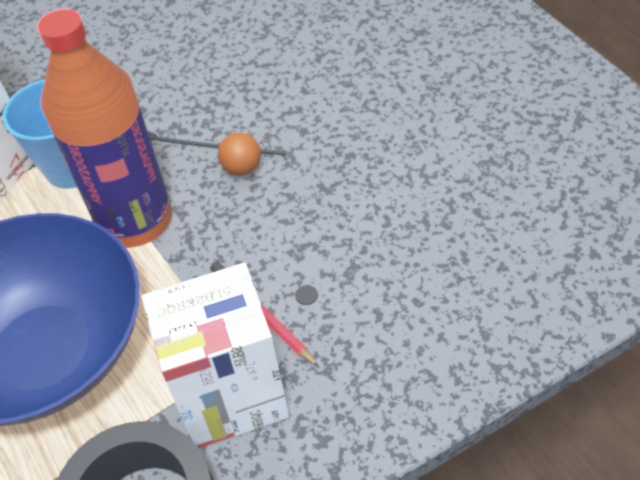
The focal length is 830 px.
Q1. Relative to the camera, is the bottle located at (102, 134) nearer than the box located at (217, 355)?
A1. Nope

Q2. Determine the distance from the bottle located at (102, 134) to the point at (151, 236). A rough figure will do.
A2. Roughly 13 centimeters

Q3. How far into the scene is the point at (284, 370), counting from the camera? A rough figure will do.
A3. Roughly 65 centimeters

Q4. Estimate the true distance between the box located at (217, 355) and the ball located at (239, 154). A rough figure will do.
A4. Roughly 27 centimeters

